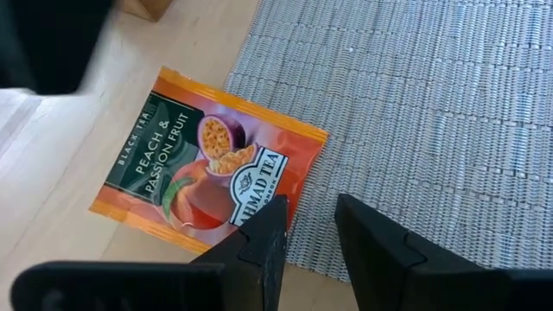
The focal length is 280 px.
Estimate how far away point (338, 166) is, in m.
0.111
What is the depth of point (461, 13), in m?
0.118
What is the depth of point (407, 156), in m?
0.106
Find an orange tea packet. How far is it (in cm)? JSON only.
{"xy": [218, 154], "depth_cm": 10.8}
